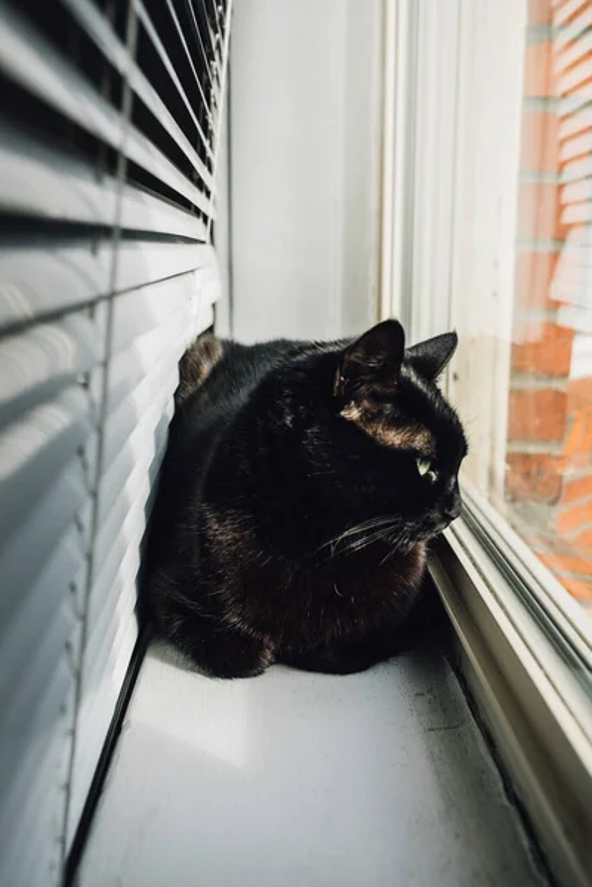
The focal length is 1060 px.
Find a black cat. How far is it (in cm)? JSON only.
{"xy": [302, 498], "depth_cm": 70.8}
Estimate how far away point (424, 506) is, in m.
0.727
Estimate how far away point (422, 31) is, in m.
1.005
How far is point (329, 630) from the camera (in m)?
0.727
